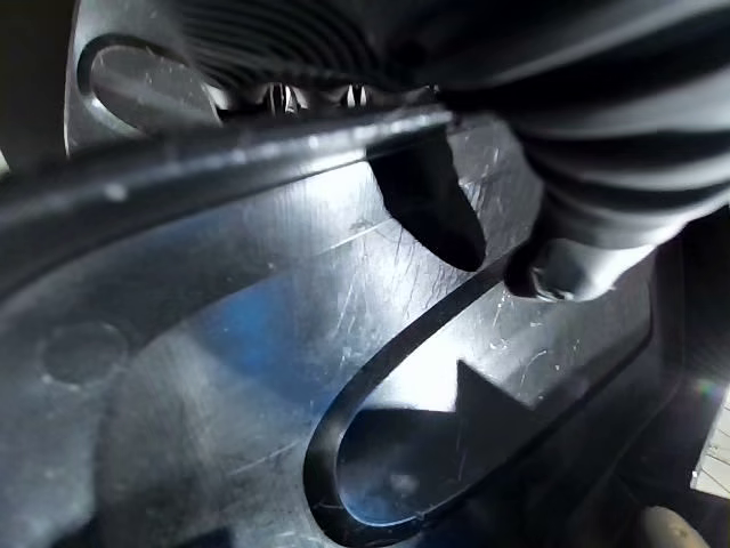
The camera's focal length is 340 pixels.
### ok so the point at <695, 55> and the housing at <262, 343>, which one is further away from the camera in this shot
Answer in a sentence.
Of the point at <695, 55> and the housing at <262, 343>, the camera is farther from the housing at <262, 343>.

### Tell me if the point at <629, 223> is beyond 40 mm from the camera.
yep

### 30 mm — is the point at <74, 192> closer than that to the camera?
nope

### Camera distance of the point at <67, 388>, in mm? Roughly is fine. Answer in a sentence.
The distance from the camera to the point at <67, 388> comes out to 83 mm.

